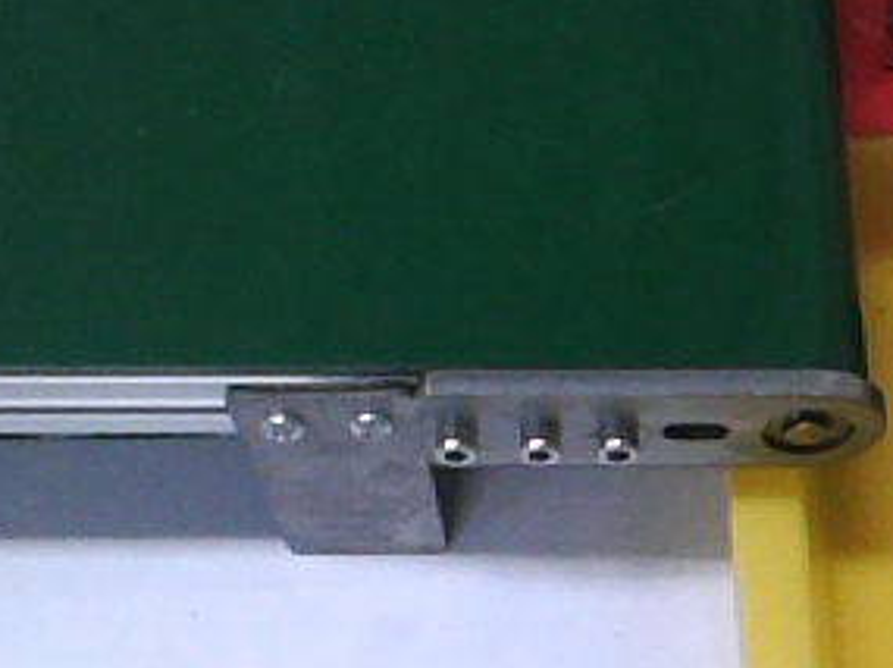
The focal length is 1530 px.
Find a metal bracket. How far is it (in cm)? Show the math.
Position in the image: (339, 453)
Opposite edges: (258, 473), (427, 466)
Apparent size = √((427 − 258)² + (473 − 466)²) = 169 px
Physical size ≈ 3.2 cm
Distance from the camera = focal length × physical size ÷ apparent size = 1530 × 3.2 ÷ 169 = 29.0 cm
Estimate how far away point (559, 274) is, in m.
0.274
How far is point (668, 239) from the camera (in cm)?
27.6
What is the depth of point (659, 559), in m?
0.328
